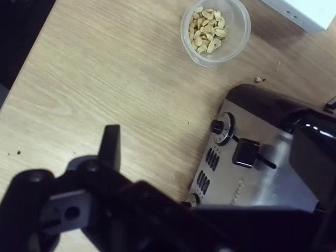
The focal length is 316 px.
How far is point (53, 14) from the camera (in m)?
0.443
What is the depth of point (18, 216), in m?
0.089
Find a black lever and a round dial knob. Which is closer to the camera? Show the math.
Black lever: at (246, 153), depth ≈ 38.2 cm
Round dial knob: at (219, 127), depth ≈ 46.7 cm
Compare the depths: 38.2 < 46.7
Closer: black lever
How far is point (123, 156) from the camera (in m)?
0.515
